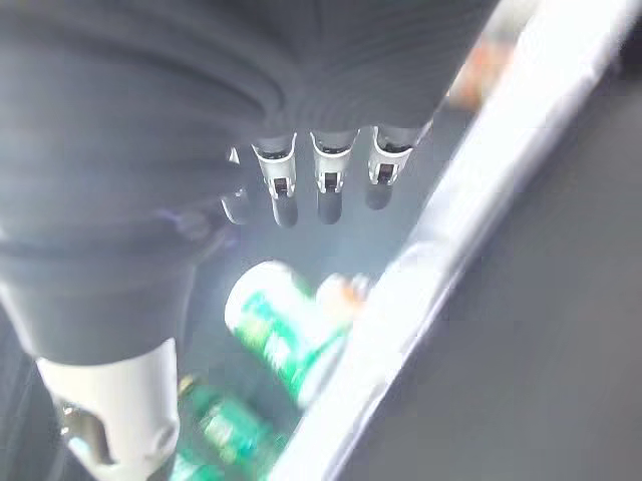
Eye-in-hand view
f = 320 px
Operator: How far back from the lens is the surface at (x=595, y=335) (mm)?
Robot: approx. 191mm
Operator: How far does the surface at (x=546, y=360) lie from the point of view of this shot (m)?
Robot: approx. 0.20m
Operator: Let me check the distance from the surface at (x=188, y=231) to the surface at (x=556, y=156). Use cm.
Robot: approx. 23cm
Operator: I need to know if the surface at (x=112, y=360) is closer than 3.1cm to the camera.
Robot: no
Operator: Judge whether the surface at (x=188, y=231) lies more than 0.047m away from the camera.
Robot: yes
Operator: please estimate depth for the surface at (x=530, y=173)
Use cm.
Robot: approx. 20cm
